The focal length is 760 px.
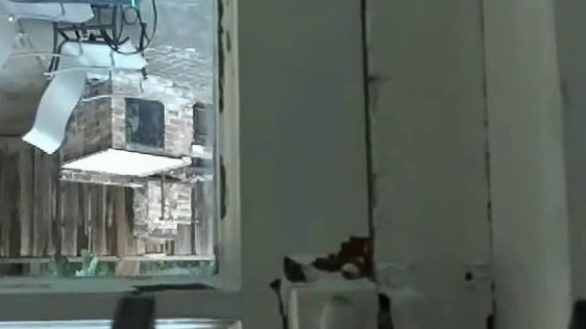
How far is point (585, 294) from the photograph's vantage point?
9.35 inches

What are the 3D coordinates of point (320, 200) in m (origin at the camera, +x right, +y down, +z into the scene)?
(0.009, 0.013, 0.277)

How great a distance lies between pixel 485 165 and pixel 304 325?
0.092 metres

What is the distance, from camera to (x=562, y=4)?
0.254m

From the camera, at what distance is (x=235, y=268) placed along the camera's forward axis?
272 mm

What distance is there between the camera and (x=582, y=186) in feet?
0.798

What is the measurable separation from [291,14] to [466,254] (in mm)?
109

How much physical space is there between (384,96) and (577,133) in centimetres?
7.0

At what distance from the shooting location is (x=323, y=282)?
268mm

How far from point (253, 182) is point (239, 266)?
0.030 meters

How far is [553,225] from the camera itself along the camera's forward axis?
246 millimetres

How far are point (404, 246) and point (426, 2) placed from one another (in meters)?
0.092

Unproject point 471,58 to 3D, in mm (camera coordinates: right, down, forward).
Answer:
(65, -38, 297)

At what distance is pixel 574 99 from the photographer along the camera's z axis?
0.815 feet

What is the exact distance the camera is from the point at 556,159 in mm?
247

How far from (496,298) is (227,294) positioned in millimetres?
97

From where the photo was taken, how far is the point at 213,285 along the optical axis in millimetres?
269

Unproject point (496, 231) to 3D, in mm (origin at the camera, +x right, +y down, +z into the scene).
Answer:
(72, 25, 283)
